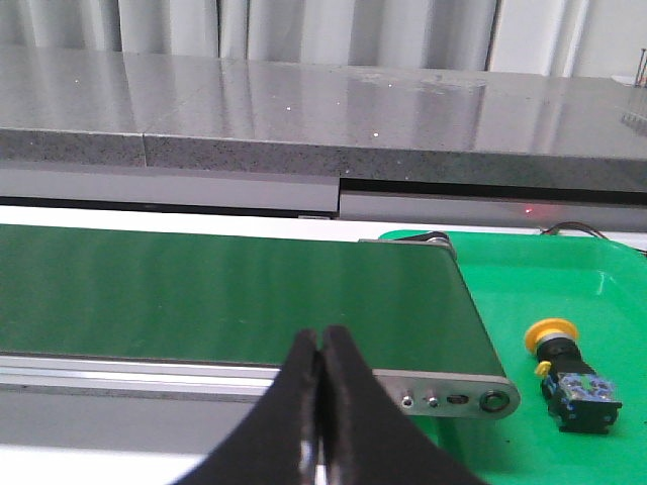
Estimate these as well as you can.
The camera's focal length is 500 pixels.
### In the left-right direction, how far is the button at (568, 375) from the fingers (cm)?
right by 16.0

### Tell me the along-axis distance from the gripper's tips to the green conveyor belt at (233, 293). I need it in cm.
19.9

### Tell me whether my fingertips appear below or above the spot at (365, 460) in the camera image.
above

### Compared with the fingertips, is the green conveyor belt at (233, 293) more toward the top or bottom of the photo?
top

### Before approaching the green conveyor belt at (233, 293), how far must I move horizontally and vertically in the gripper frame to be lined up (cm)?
left by 6.3 and down by 8.5

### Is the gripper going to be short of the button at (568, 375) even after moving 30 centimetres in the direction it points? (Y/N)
N

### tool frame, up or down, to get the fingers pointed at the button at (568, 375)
down

